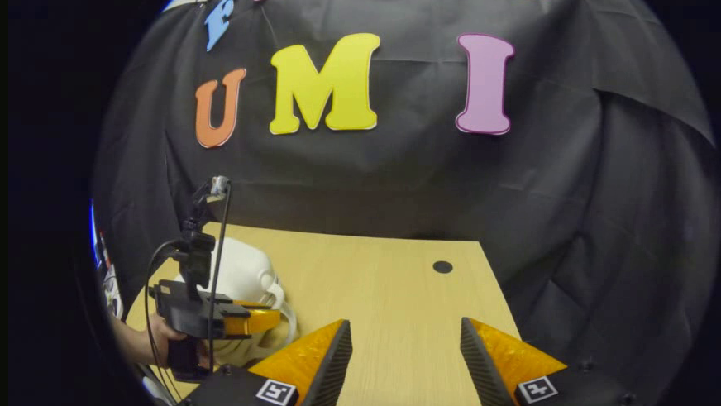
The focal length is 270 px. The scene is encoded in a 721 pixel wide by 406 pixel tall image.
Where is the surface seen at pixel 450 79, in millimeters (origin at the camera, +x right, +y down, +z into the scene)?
(226, -391, 647)

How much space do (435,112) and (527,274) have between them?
2.360ft

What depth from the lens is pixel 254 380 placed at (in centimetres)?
7.2

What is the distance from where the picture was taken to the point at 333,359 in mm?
105

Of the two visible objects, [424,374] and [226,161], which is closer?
[424,374]

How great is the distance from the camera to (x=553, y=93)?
60.0 centimetres

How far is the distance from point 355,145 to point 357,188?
0.144 metres

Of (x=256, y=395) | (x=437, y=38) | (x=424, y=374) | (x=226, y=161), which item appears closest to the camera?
(x=256, y=395)

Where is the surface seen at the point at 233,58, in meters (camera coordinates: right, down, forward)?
(-0.441, -0.555, 0.709)

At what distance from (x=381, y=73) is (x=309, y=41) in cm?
25.8

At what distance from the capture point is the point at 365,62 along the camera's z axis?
26.41 inches

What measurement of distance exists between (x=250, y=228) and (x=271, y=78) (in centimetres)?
57.2

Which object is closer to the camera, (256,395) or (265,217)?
(256,395)

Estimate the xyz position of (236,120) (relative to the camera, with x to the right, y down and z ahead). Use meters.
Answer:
(-0.408, -0.312, 0.785)

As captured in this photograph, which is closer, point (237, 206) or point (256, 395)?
point (256, 395)

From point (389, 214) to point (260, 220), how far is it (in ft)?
1.443

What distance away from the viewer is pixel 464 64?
0.622 meters

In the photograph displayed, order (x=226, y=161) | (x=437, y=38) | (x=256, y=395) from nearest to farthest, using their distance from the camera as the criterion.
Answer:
(x=256, y=395) < (x=437, y=38) < (x=226, y=161)

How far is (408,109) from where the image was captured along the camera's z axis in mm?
700

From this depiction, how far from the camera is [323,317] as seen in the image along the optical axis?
520mm

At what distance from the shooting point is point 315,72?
2.307 ft

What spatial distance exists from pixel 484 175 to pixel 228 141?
817 millimetres

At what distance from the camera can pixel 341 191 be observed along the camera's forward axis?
0.820 meters
